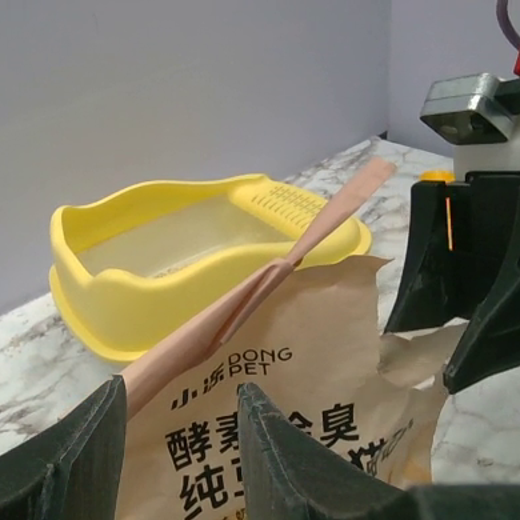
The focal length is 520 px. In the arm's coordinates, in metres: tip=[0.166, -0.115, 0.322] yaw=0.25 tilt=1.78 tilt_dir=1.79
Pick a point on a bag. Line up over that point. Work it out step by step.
Bag: at (358, 387)
Going straight down, the gripper lands: below the image
Error right in the image ≈ 0.068 m
Error up in the image ≈ 0.083 m
Image right, in the arm's axes = (cos(yaw), sin(yaw)) = (cos(0.25), sin(0.25)) = (0.969, 0.247)
Image up, in the arm's axes = (-sin(yaw), cos(yaw)) = (-0.247, 0.969)
Move = error right × image right + error up × image up = 0.068 × (0.969, 0.247) + 0.083 × (-0.247, 0.969) = (0.045, 0.097) m
New position = tip + move = (0.166, -0.115) + (0.045, 0.097) = (0.211, -0.018) m
Distance to move = √(0.045² + 0.097²) = 0.107 m
Lined up before moving (within 0.02 m)? 0.107 ≥ 0.02, so no
